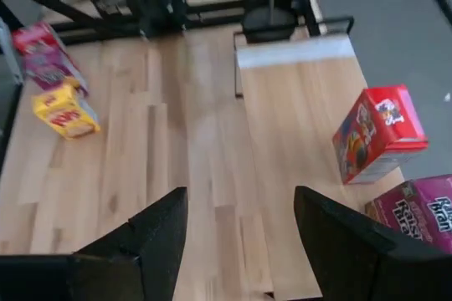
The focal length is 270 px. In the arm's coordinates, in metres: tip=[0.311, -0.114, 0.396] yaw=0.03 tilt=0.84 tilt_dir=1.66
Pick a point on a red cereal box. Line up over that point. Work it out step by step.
Red cereal box: pixel (379, 138)
Where the gripper would land: (240, 269)
Gap right in the picture ≈ 0.142 m
Gap up in the picture ≈ 0.103 m
Picture right, in the arm's axes = (cos(yaw), sin(yaw)) = (cos(0.03), sin(0.03)) = (1.000, 0.030)
Picture up, in the arm's axes = (-sin(yaw), cos(yaw)) = (-0.030, 1.000)
Move = gap right · picture right + gap up · picture up = 0.142 · (1.000, 0.030) + 0.103 · (-0.030, 1.000) = (0.139, 0.107) m
Goal = tip + move = (0.311, -0.114) + (0.139, 0.107) = (0.450, -0.007) m
Length of the move = √(0.139² + 0.107²) = 0.175 m
Lined up before moving (within 0.02 m)? 0.175 ≥ 0.02, so no
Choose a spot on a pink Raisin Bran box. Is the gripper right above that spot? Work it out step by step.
Pink Raisin Bran box: pixel (424, 208)
Where the gripper would land: (240, 269)
Gap right in the picture ≈ 0.159 m
Gap up in the picture ≈ 0.029 m
Picture right, in the arm's axes = (cos(yaw), sin(yaw)) = (cos(0.03), sin(0.03)) = (1.000, 0.030)
Picture up, in the arm's axes = (-sin(yaw), cos(yaw)) = (-0.030, 1.000)
Move = gap right · picture right + gap up · picture up = 0.159 · (1.000, 0.030) + 0.029 · (-0.030, 1.000) = (0.158, 0.034) m
Goal = tip + move = (0.311, -0.114) + (0.158, 0.034) = (0.469, -0.080) m
Length of the move = √(0.158² + 0.034²) = 0.162 m
Lined up (within 0.02 m)? 0.162 ≥ 0.02, so no
